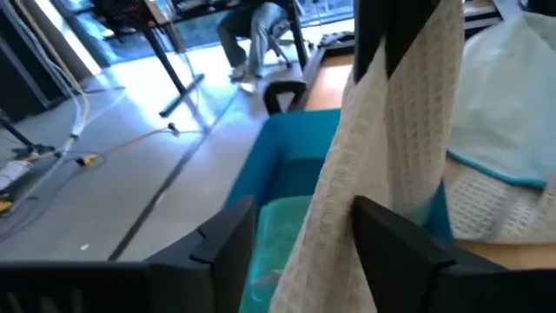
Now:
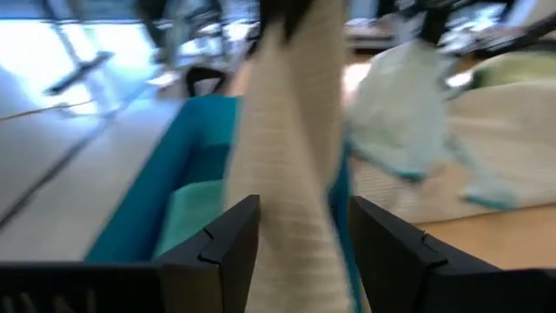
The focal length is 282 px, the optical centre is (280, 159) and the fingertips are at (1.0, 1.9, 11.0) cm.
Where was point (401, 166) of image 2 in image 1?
[512, 173]
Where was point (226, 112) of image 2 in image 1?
[305, 126]
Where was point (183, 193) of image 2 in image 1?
[271, 208]
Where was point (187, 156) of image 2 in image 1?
[272, 168]
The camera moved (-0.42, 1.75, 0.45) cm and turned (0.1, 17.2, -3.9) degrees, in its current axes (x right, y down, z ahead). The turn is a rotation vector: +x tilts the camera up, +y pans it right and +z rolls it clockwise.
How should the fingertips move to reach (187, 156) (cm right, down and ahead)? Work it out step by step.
In image 1: (272, 168)
Lens distortion: small
With the camera's turn undone = (272, 168) rotated by (-0.1, -17.2, 3.9) degrees = (183, 165)
Shift in y = 165 - 156 = 9 px, too small to triangulate
Estimated depth ~ 33.4 cm
Right of the camera = (x - centre x) * depth / focal length = (187 - 280) * 33.4 / 282 = -11.0 cm
Down from the camera = (y - centre y) * depth / focal length = (156 - 159) * 33.4 / 282 = -0.4 cm
Offset = (right, down, depth) - fingertips = (-11.0, -0.4, 33.4) - (1.0, 1.9, 11.0) = (-12.0, -2.3, 22.4) cm
Between the fingers? no
